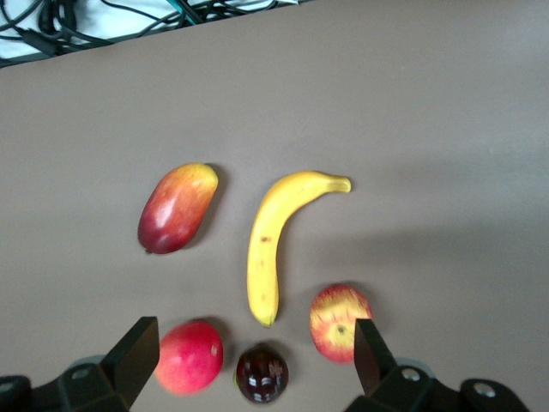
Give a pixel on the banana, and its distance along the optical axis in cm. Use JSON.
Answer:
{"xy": [274, 240], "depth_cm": 35.9}

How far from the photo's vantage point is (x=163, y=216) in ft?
1.18

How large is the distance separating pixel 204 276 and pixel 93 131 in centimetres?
23.7

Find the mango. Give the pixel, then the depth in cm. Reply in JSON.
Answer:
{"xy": [177, 208], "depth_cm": 35.9}

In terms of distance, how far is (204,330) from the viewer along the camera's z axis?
38.2 centimetres

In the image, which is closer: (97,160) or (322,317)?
(322,317)

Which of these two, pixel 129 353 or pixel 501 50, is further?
pixel 501 50

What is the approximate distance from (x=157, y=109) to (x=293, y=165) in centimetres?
18.5

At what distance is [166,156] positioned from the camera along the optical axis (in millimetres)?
414

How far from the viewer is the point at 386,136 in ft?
1.21

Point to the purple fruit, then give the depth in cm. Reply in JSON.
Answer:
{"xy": [262, 373], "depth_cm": 35.9}

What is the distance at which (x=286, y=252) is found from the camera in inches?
15.61

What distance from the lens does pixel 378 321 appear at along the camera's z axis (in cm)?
38.2

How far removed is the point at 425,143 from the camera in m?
0.36

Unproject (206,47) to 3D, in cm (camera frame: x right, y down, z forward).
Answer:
(-8.5, -19.5, 39.8)

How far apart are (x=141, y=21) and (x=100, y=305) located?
37.1 cm

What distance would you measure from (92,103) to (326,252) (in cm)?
35.3

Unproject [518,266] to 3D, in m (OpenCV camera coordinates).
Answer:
(0.259, 0.061, 0.353)

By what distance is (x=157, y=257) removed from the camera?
425mm
